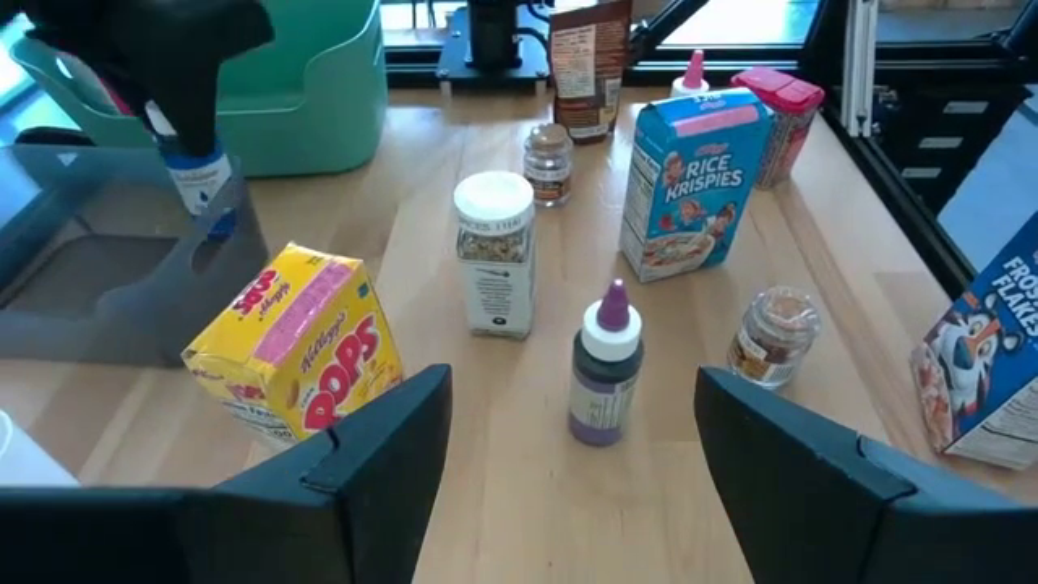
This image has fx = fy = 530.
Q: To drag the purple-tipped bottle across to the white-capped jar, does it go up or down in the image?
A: up
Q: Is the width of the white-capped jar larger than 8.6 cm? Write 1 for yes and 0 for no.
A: 0
